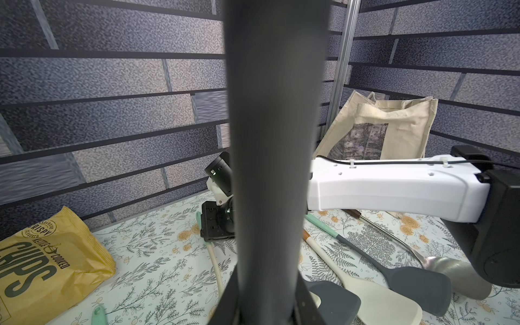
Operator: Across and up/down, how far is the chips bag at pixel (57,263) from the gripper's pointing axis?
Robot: Left by 367 mm; down by 210 mm.
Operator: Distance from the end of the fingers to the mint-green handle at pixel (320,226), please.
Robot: 437 mm.
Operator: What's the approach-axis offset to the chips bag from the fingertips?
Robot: 151 mm.
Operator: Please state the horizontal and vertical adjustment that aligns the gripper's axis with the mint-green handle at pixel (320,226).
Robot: Right by 155 mm; down by 277 mm.
